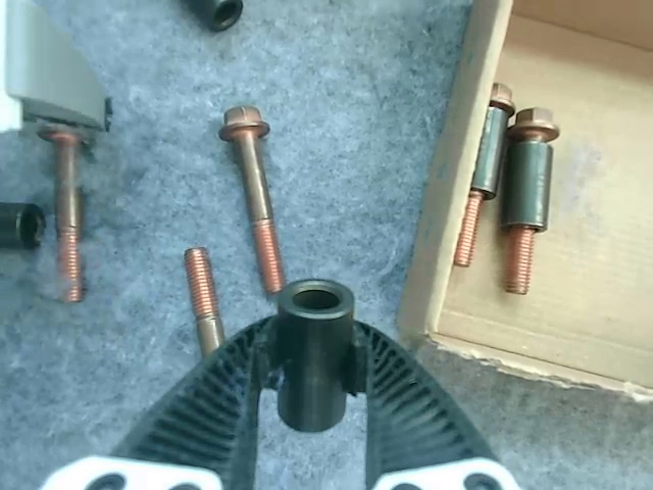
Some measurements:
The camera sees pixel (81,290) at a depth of 18.3 cm.
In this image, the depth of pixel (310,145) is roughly 19.8 cm.
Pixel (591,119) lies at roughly 20.5 cm from the camera.
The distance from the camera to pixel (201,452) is 7.9 cm.
